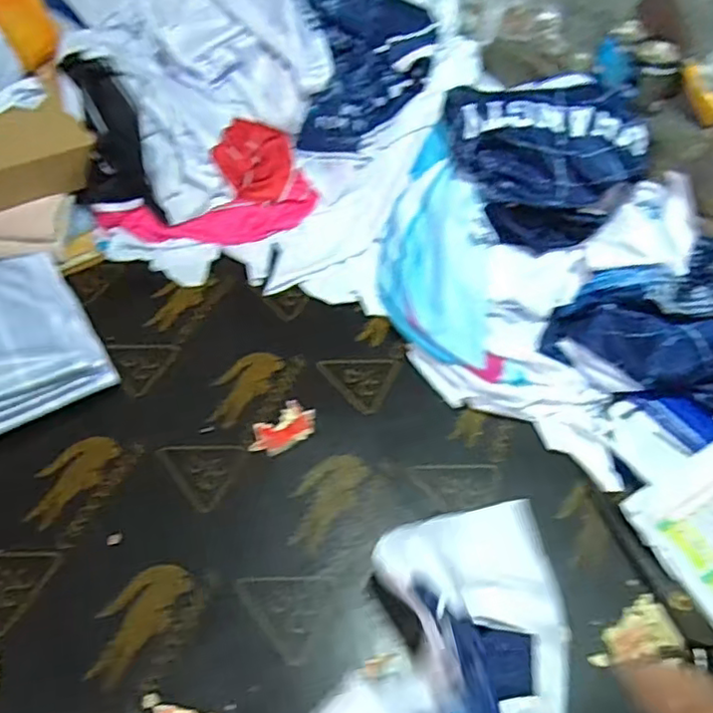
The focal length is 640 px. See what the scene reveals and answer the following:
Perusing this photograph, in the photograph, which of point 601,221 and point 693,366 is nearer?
point 693,366

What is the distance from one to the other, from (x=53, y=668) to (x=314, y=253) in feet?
1.753

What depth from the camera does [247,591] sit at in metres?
0.570

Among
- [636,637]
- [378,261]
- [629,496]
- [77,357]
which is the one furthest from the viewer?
[378,261]

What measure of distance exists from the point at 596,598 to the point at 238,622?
316mm

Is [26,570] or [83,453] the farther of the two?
[83,453]

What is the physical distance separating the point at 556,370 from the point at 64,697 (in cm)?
56.2

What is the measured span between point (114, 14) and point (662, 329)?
0.828 m

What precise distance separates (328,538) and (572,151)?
47.2 centimetres

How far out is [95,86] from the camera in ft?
2.631

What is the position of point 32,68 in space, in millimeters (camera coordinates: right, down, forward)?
(-399, -355, 785)

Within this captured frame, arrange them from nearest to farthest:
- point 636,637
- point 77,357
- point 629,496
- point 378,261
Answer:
point 636,637
point 629,496
point 77,357
point 378,261

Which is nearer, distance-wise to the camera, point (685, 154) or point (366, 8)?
point (685, 154)

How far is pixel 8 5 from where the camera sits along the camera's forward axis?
765mm

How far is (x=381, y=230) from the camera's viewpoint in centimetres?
82.9

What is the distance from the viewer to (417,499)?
62.2 centimetres

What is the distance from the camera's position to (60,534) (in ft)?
1.978

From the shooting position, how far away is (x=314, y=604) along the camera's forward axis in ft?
1.842

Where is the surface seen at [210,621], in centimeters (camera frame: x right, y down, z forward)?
(-12.7, 23.1, 55.6)

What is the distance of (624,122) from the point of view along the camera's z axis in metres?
0.704

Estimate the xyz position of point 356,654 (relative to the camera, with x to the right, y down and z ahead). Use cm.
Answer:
(0.0, 24.9, 53.4)

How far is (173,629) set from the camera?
1.805 feet

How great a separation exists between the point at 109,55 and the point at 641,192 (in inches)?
26.63
